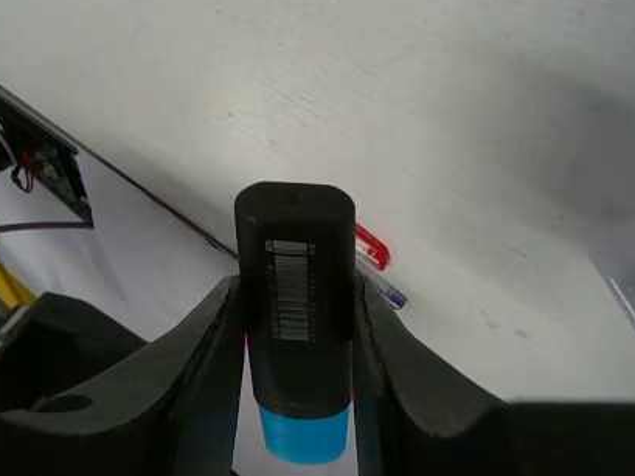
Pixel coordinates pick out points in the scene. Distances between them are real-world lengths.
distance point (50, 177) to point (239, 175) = 30 centimetres.
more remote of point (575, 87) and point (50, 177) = Point (50, 177).
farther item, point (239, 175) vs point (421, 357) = Point (239, 175).
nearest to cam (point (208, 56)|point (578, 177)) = Point (578, 177).
